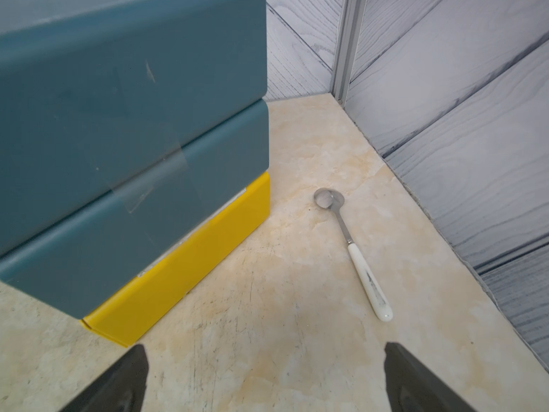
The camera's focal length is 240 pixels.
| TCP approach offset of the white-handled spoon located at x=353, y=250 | 16.4 centimetres. |
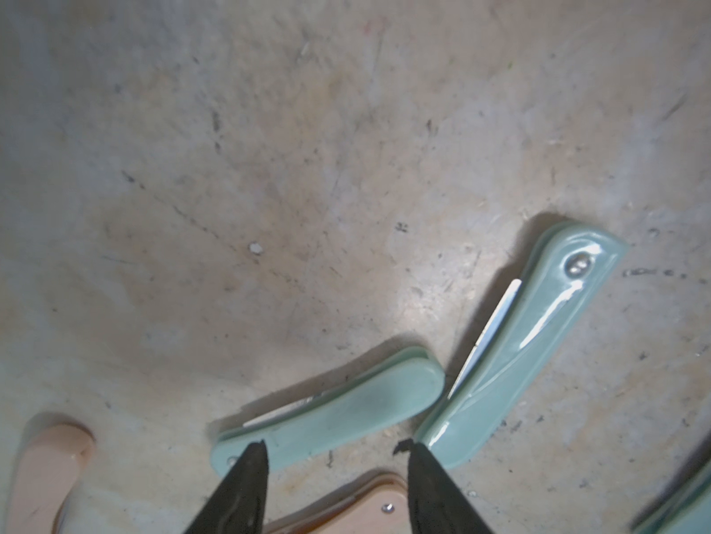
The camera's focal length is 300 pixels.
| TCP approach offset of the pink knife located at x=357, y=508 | 1.3 centimetres. |
